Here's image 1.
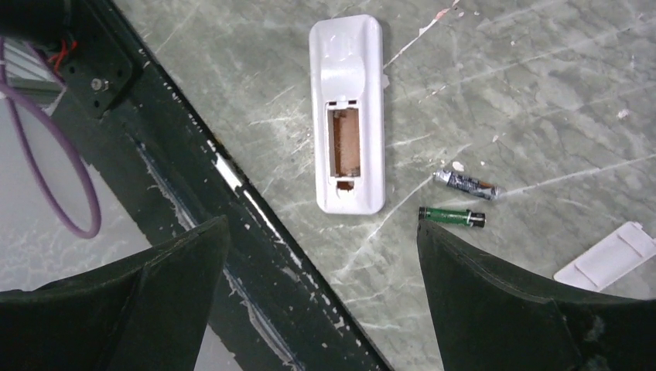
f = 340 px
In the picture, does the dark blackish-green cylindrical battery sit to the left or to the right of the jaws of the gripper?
Right.

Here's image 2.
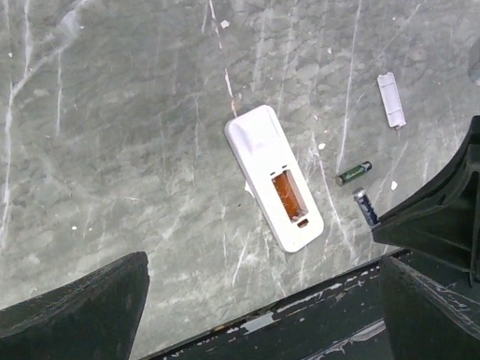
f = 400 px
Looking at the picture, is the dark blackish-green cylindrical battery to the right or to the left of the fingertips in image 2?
Right.

